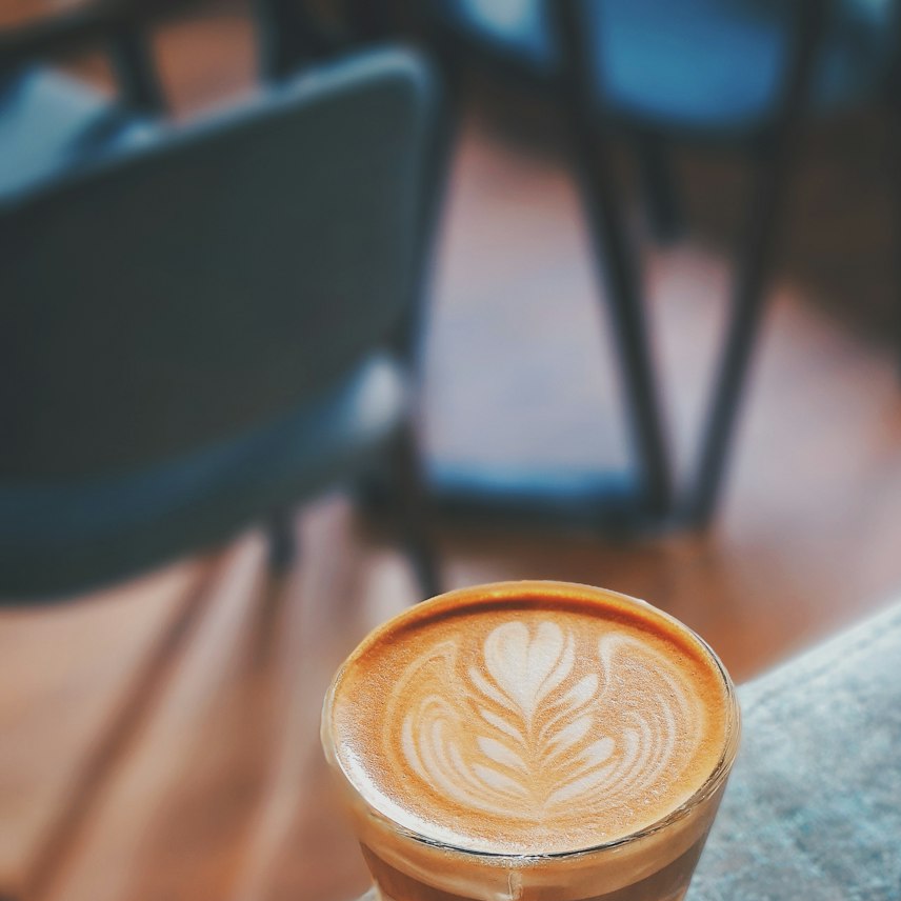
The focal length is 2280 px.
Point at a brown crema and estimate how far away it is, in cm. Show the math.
Pixel: (531, 719)
Edges: (323, 727), (736, 713)
Apparent span = sqrt((736 - 323)^2 + (727 - 713)^2) = 413 px
Actual span ≈ 8.8 cm
Distance from the camera = focal length * actual span / apparent span = 2280 * 8.8 / 413 = 48.6 cm
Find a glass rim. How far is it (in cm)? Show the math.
Pixel: (566, 854)
Edges: (343, 778), (739, 744)
Apparent span = sqrt((739 - 343)^2 + (778 - 744)^2) = 397 px
Actual span ≈ 8.1 cm
Distance from the camera = focal length * actual span / apparent span = 2280 * 8.1 / 397 = 46.5 cm
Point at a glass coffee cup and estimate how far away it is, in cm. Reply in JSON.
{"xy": [533, 804], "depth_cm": 47.2}
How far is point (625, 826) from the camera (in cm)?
46.3
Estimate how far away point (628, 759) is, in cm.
48.0
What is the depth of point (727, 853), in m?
0.55
